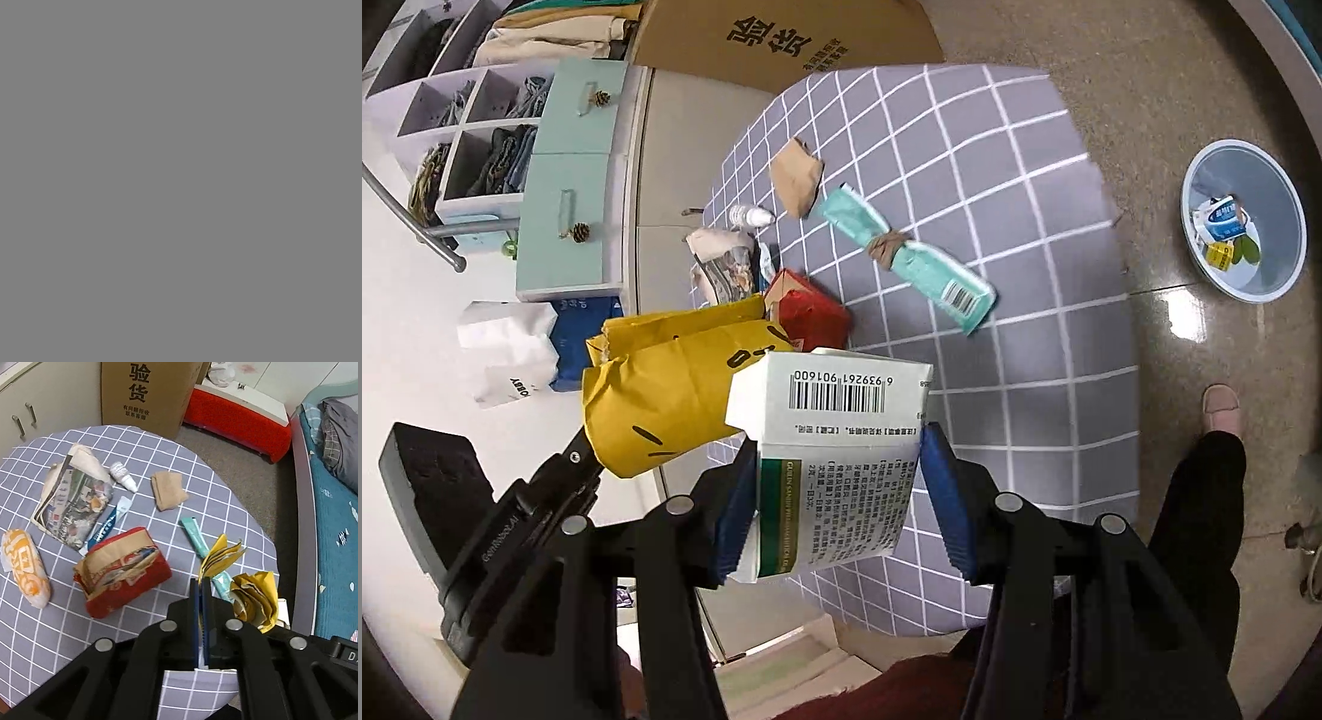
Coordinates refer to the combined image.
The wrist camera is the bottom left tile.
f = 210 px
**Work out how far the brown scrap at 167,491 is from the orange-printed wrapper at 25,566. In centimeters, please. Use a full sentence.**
As the crow flies, the brown scrap at 167,491 to the orange-printed wrapper at 25,566 is 23.3 cm.

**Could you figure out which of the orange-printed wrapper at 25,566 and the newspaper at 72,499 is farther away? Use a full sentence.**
Between the orange-printed wrapper at 25,566 and the newspaper at 72,499, the greater distance from the camera belongs to the newspaper.

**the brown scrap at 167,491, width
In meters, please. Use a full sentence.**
Side to side, the width of the brown scrap at 167,491 is about 0.049 m.

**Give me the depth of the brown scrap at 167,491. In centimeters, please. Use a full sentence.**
The range from the camera to the brown scrap at 167,491 is 31.0 cm.

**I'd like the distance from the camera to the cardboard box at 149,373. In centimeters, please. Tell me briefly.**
The depth of the cardboard box at 149,373 is 70.6 cm.

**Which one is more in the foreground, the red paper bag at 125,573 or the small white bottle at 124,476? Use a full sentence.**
Measured from the camera, the closer of the red paper bag at 125,573 and the small white bottle at 124,476 is the red paper bag.

